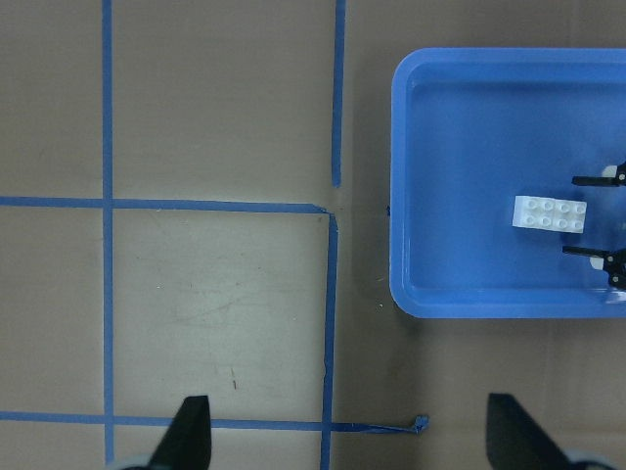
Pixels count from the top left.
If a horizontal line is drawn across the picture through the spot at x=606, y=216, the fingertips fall below it.
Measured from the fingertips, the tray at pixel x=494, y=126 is 39.7 cm away.
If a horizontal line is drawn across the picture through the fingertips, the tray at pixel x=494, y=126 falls above it.
